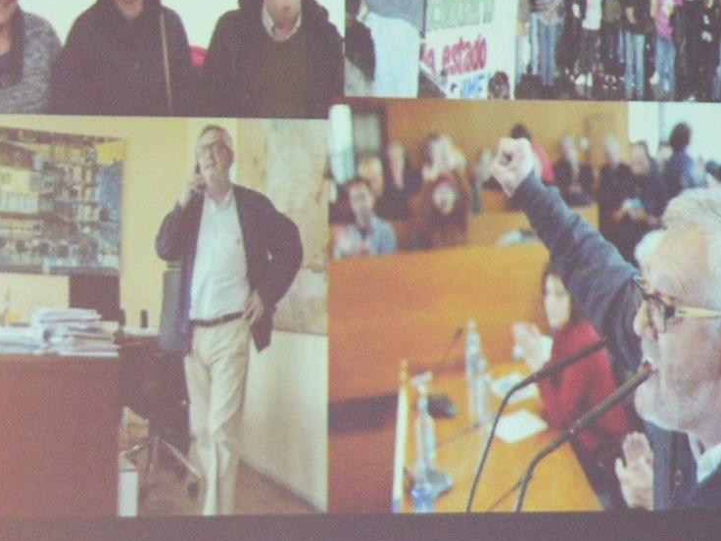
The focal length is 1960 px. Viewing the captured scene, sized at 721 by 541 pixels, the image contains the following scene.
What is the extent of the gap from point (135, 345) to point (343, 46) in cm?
149

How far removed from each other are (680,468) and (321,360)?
5.34ft

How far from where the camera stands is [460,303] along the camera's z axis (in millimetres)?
8149

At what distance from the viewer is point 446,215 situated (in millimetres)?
8157

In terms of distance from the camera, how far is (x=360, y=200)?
26.5 ft

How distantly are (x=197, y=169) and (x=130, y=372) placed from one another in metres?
0.87

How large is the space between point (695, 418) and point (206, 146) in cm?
236

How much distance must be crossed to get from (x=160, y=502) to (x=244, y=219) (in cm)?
120

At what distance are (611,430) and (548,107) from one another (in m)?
1.38

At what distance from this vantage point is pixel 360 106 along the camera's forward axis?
319 inches

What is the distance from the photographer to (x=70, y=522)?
7872 millimetres

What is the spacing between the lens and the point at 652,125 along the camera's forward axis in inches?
328

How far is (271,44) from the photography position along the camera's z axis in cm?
806

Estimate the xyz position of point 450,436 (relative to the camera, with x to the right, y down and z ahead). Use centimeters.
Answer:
(37, 69, 816)

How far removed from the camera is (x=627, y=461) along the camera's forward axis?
8.30 meters

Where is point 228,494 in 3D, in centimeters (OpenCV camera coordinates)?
(-54, 92, 798)

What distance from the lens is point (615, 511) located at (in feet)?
27.3

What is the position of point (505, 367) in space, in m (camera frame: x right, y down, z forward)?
(0.60, 0.40, 8.18)
